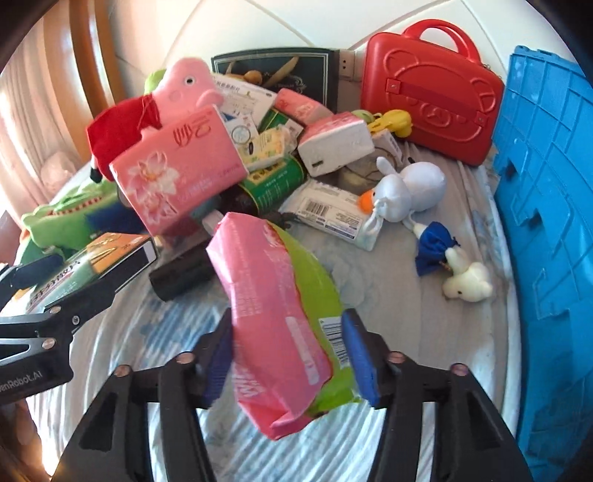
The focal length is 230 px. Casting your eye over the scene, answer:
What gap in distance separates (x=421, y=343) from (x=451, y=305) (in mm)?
58

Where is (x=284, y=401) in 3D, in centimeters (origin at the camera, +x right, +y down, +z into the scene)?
(-0.5, 7.2, 9.5)

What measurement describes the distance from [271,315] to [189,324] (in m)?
0.104

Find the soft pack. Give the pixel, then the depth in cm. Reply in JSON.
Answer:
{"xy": [281, 329], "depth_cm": 11.1}

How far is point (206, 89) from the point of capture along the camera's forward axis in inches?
7.93

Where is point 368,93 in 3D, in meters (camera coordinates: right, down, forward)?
(0.143, -0.306, 0.343)

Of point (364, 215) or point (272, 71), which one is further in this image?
point (272, 71)

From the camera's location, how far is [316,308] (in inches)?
4.96

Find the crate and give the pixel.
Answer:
(548, 230)

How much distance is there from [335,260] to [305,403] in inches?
5.61

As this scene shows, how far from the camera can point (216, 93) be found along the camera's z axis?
0.207m

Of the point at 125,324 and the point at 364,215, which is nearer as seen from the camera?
the point at 125,324

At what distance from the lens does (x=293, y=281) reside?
12.8 centimetres

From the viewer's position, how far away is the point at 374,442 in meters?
0.114

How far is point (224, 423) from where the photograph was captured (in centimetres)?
12.5

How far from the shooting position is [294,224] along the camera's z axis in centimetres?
24.6

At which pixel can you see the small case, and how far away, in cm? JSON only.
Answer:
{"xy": [430, 108], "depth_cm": 30.9}

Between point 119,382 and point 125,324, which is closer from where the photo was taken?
point 119,382

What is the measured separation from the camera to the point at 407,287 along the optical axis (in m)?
0.191

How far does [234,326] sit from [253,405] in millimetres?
43
